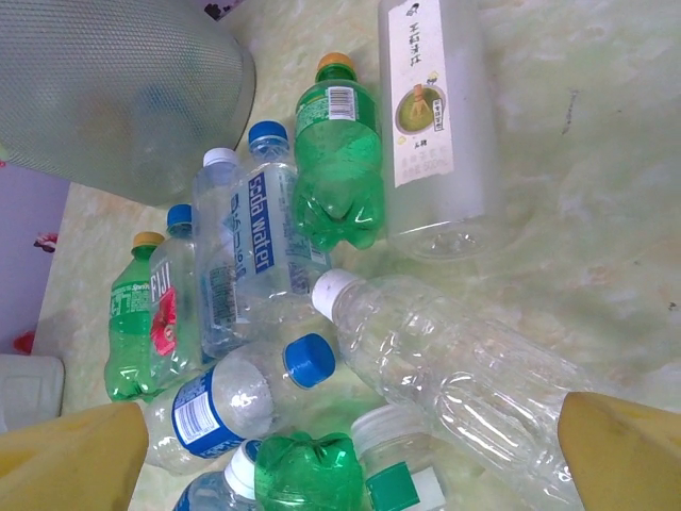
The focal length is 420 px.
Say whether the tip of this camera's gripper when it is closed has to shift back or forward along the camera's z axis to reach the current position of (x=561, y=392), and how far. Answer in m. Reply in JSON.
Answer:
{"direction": "forward", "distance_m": 0.076}

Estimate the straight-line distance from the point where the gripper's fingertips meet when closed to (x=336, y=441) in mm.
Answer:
155

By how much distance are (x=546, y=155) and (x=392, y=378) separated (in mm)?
152

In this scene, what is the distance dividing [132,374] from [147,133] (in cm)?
20.6

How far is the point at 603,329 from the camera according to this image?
0.641 ft

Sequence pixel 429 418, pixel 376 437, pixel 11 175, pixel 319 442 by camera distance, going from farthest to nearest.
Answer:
1. pixel 11 175
2. pixel 319 442
3. pixel 376 437
4. pixel 429 418

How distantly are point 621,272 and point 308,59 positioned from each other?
1.051 ft

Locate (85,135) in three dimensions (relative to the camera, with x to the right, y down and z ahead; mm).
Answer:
(-210, -98, 334)

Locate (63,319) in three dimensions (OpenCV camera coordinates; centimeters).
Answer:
(-39.2, 8.9, 57.4)

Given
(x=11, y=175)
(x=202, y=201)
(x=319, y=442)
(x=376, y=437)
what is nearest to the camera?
(x=376, y=437)

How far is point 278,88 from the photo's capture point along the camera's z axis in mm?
406

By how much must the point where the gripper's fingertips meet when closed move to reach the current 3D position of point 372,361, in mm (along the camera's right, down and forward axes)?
(13, 15, 109)

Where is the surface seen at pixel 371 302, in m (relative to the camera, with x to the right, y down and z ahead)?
(0.015, 0.024, 0.216)

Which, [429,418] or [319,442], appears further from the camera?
[319,442]

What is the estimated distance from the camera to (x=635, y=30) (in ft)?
0.727

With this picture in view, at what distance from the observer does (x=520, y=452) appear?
0.160 m

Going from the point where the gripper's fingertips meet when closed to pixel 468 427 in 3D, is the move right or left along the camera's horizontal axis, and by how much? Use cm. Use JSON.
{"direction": "right", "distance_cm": 5.0}

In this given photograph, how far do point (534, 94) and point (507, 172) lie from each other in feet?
0.168

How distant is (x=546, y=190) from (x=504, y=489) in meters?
0.157

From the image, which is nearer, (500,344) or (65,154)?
(500,344)

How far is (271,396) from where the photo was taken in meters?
0.257

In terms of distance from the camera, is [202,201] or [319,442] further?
[202,201]

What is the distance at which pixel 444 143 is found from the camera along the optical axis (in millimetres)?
207

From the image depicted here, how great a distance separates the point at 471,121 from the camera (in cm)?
20.6

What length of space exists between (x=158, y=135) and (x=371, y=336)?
0.282m

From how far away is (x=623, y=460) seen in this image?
0.072 metres

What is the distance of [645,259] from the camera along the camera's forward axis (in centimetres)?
19.3
